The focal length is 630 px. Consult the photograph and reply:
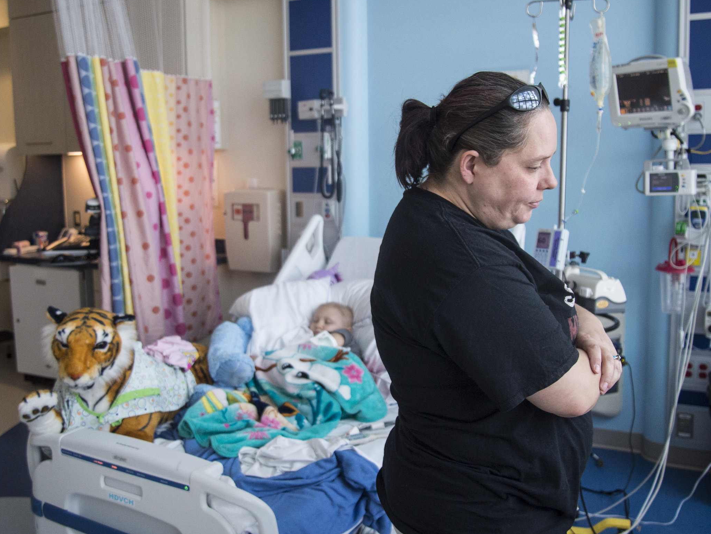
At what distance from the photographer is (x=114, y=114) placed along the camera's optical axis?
2950 millimetres

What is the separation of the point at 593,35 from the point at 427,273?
208 centimetres

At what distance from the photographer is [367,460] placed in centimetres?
190

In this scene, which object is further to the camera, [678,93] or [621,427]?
[621,427]

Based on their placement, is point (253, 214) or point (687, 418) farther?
point (253, 214)

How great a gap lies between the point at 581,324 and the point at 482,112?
410 millimetres

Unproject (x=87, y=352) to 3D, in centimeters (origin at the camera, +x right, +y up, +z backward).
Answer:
(-86, -28, -204)

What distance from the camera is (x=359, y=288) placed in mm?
3136

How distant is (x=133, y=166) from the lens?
9.77ft

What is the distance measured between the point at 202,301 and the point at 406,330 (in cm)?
280

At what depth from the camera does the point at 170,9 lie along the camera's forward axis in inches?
126

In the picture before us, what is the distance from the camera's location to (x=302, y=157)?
12.4 feet

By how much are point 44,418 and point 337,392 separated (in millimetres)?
944

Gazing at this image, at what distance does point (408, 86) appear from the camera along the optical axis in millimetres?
3483

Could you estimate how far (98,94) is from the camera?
9.37ft

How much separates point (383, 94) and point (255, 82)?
0.90m

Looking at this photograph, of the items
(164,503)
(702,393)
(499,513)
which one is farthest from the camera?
(702,393)

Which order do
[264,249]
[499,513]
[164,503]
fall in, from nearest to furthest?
[499,513]
[164,503]
[264,249]

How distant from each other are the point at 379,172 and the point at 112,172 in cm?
143

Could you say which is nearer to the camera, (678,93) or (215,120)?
(678,93)

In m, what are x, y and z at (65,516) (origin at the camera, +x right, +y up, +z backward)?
(-0.84, -0.72, -1.83)

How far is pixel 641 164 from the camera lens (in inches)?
115

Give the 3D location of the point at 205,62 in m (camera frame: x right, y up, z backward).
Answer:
(-0.87, 1.18, -3.68)
